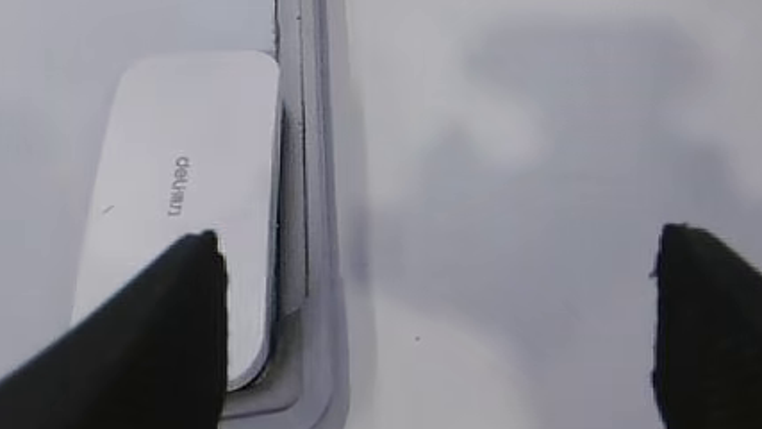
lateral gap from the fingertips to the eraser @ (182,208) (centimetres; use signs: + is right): -8.3
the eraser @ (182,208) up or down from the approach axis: down
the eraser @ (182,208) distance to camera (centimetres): 29.8
